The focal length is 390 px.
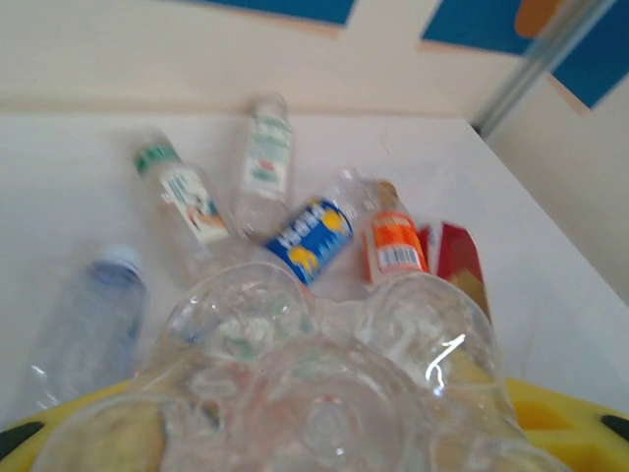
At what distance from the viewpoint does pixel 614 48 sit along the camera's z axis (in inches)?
22.78

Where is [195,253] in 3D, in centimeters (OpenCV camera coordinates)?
(-9.4, 1.4, 30.2)

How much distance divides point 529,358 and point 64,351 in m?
0.442

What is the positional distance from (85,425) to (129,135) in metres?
0.410

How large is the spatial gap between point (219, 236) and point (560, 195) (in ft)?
2.058

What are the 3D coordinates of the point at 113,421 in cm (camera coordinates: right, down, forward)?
(-3.3, 3.1, 6.3)

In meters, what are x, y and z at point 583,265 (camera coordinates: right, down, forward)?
(0.398, 0.044, 0.569)

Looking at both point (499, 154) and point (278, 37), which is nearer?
point (278, 37)

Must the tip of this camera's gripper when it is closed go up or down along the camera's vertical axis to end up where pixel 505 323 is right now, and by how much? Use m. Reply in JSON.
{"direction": "down", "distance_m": 0.065}

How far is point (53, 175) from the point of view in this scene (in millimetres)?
353

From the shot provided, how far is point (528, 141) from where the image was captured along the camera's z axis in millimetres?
706

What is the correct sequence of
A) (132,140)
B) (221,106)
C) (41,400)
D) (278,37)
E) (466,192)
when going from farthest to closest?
(466,192)
(221,106)
(278,37)
(132,140)
(41,400)

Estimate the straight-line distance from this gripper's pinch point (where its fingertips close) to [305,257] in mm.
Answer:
222

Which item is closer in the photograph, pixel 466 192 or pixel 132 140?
pixel 132 140

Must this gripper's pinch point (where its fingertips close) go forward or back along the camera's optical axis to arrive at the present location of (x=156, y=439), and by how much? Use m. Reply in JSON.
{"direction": "back", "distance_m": 0.035}

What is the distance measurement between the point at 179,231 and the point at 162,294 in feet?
0.186

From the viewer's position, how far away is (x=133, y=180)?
14.94 inches

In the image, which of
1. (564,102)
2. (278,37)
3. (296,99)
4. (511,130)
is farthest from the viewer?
(511,130)

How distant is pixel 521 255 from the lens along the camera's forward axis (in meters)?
0.530

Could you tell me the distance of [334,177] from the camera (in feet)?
1.605

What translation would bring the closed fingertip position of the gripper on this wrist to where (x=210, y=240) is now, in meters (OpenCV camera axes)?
(-0.083, -0.031, 0.207)

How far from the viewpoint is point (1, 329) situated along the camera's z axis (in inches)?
10.48

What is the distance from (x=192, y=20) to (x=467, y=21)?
1.248ft

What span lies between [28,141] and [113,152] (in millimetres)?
74

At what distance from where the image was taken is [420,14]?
1.630 ft

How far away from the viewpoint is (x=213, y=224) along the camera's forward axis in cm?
30.9

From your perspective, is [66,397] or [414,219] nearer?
[66,397]
